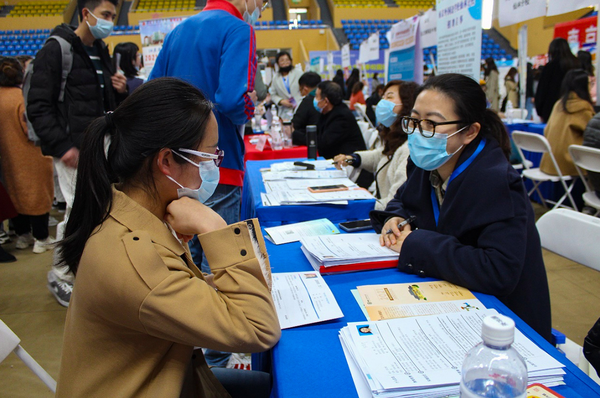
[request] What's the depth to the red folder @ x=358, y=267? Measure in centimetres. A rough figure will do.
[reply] about 126 cm
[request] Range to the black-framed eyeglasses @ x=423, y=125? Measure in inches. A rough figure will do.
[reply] about 54 in
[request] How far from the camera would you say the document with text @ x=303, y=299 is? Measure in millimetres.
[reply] about 1128 mm
